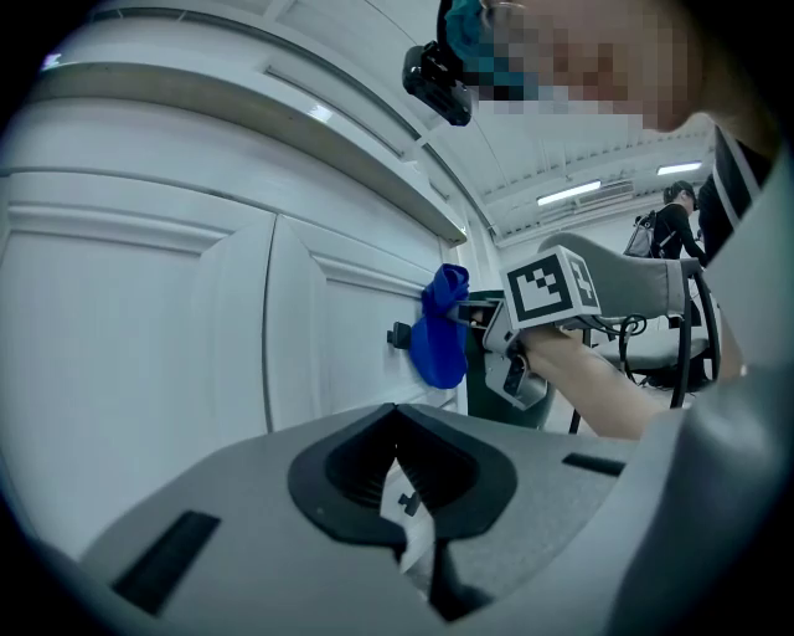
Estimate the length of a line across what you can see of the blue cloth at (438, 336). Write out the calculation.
Real size: about 16.6 cm
Edges: (438, 388), (440, 268)
Size in the image = sqrt((440 - 438)^2 + (388 - 268)^2) = 120 px
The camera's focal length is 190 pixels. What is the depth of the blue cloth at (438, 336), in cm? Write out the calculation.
Depth = focal length * real size / size in the image = 190 * 16.6 / 120 = 26.3 cm
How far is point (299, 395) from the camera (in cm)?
13.0
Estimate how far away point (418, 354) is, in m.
0.246
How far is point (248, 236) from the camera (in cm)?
11.6
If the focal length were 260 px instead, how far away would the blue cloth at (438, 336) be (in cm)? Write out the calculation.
Depth = focal length * real size / size in the image = 260 * 16.6 / 120 = 36.0 cm
